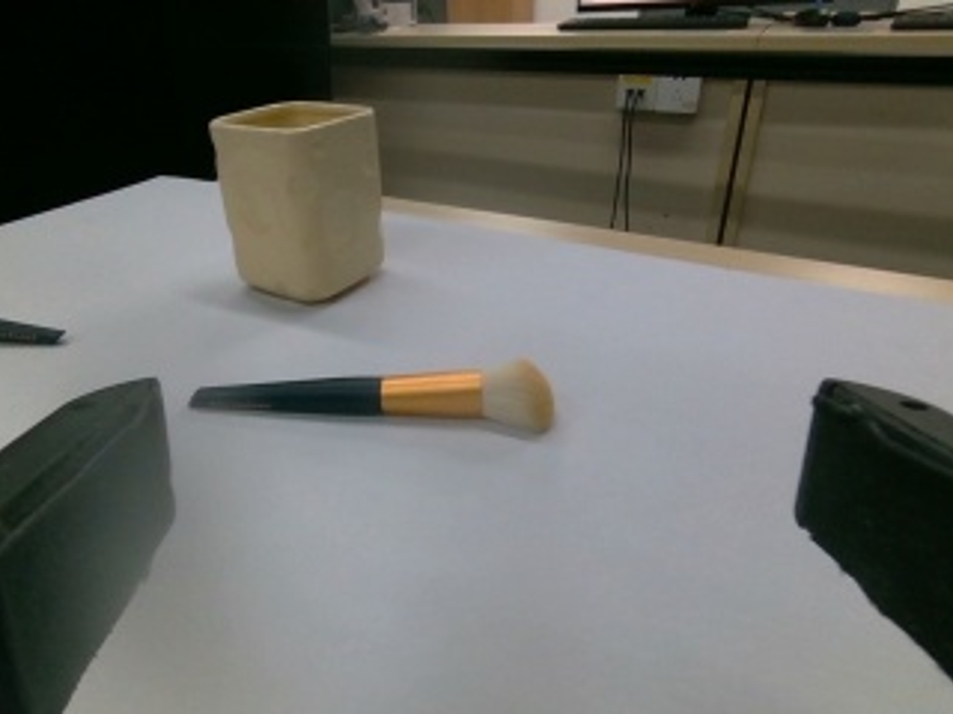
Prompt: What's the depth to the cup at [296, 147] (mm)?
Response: roughly 357 mm

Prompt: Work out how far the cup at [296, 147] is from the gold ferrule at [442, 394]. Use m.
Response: roughly 0.167 m

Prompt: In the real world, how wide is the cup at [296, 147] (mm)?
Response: roughly 96 mm

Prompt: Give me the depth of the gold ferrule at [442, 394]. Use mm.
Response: roughly 294 mm

